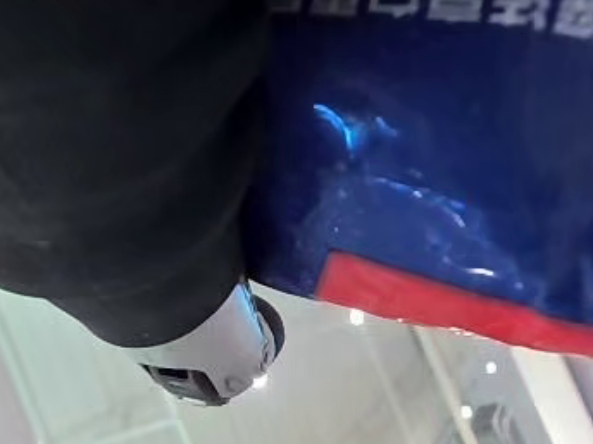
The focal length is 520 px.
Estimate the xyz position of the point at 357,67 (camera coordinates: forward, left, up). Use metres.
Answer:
(0.068, -0.007, 0.019)

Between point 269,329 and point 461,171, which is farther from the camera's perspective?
point 269,329

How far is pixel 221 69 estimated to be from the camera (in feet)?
0.19

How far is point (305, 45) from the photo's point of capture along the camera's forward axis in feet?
0.23

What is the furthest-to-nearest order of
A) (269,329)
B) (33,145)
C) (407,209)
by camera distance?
(269,329)
(407,209)
(33,145)

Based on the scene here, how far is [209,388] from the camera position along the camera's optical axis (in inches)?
3.80

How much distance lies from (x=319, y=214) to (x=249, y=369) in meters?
0.04

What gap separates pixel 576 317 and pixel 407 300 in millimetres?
21

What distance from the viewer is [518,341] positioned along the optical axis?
7.4 cm

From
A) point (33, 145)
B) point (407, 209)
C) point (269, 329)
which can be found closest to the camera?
point (33, 145)

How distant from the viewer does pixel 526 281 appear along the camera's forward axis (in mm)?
69

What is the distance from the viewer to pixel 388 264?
0.248ft

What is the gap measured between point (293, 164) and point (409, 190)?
0.02m

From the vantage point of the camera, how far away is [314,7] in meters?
0.07

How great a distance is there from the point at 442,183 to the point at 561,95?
15mm

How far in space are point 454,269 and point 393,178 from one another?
0.58 inches

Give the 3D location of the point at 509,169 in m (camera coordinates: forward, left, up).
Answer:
(0.064, -0.024, 0.006)

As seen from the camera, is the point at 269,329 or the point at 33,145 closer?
the point at 33,145

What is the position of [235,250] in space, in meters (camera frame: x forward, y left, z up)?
(0.080, 0.010, -0.004)

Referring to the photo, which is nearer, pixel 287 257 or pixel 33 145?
pixel 33 145

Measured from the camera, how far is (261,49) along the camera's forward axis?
0.210 ft

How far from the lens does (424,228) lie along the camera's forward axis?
0.07m
